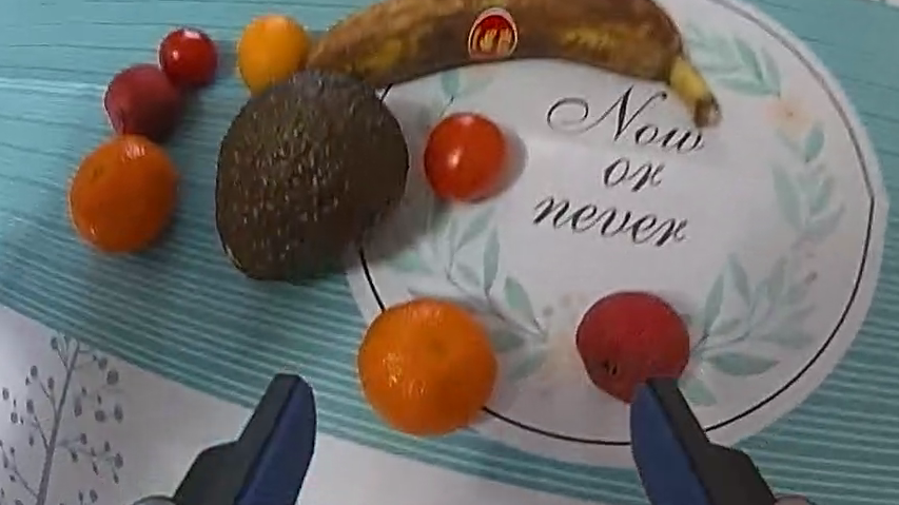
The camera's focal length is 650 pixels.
Question: Is the red tomato at pixel (467, 147) narrower than a width of 5 cm? Answer yes or no.
Answer: Yes.

Question: Up or down: where is the red tomato at pixel (467, 147) in the image relative to the orange at pixel (426, 356)?
Answer: Up.

Question: Given a 2 cm finger opening, is the orange at pixel (426, 356) narrow enough? Answer yes or no.
Answer: No.

